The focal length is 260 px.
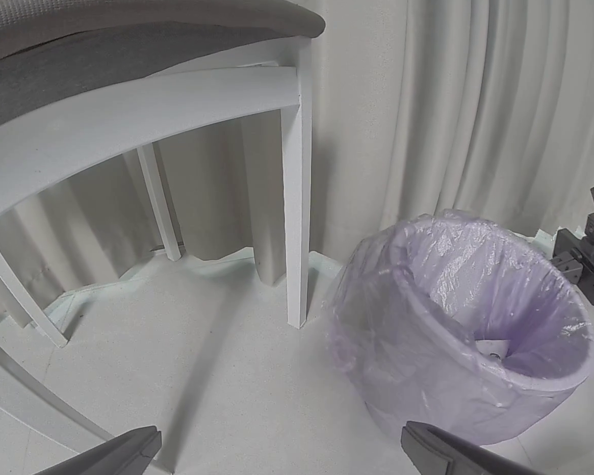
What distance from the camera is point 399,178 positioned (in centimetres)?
57.6

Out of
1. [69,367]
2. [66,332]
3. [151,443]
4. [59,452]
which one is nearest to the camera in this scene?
[151,443]

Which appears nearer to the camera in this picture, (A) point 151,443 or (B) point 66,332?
(A) point 151,443

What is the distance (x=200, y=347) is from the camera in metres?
0.416

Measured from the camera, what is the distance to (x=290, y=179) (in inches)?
12.43

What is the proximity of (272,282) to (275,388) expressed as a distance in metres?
0.217

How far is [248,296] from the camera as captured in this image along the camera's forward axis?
52.9 cm

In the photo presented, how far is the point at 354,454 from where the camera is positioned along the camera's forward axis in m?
0.273

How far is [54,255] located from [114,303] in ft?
0.595

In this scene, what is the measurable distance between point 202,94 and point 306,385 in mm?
386

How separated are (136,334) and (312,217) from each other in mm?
437

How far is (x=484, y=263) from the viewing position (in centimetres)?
29.6

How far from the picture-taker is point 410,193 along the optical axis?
0.560 metres

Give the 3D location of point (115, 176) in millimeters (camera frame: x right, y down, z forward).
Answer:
(-381, -148, 500)

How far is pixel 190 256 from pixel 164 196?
0.568 ft

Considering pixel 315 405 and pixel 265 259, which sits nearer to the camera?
pixel 315 405

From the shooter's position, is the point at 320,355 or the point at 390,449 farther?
the point at 320,355

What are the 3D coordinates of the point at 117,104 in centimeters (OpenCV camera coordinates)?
(-9.4, -7.8, 12.2)

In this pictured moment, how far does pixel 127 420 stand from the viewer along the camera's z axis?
291 millimetres

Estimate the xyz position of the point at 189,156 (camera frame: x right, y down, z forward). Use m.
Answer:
(-0.197, -0.159, 0.479)

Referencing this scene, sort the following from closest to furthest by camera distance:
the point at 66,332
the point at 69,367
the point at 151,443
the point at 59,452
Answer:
the point at 151,443 → the point at 59,452 → the point at 69,367 → the point at 66,332

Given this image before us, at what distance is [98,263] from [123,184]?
7.38 inches

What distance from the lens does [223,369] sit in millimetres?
381
